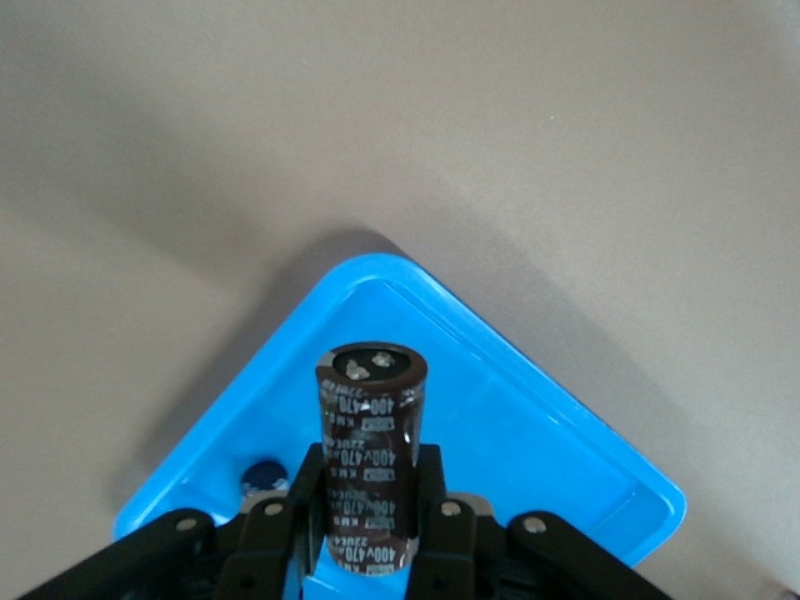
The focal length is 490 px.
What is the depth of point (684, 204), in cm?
29.2
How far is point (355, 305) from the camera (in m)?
0.287
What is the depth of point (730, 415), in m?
0.365
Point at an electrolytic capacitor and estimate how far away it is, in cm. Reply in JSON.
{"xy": [370, 433], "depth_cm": 12.0}
